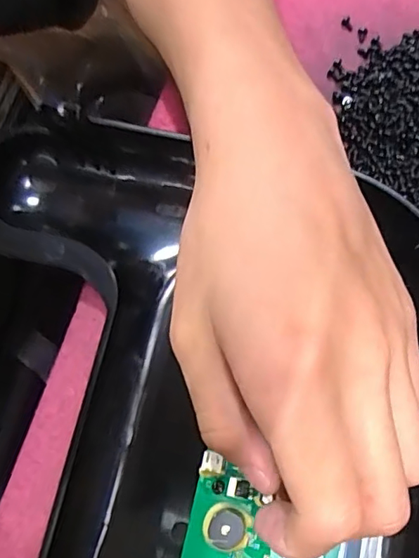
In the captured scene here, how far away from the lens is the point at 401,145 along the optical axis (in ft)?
0.756

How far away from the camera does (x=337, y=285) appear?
0.141 m

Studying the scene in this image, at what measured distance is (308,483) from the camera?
130 millimetres

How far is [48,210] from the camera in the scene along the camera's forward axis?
242 millimetres

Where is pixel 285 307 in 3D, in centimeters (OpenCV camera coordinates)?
(2.3, 0.8, 13.7)

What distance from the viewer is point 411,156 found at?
0.742 ft

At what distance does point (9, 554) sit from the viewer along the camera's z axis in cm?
21.5

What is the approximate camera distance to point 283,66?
185 millimetres

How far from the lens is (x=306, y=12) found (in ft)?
0.879

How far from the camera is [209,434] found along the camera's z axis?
161 millimetres

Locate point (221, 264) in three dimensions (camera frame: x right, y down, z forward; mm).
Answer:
(6, -4, 152)
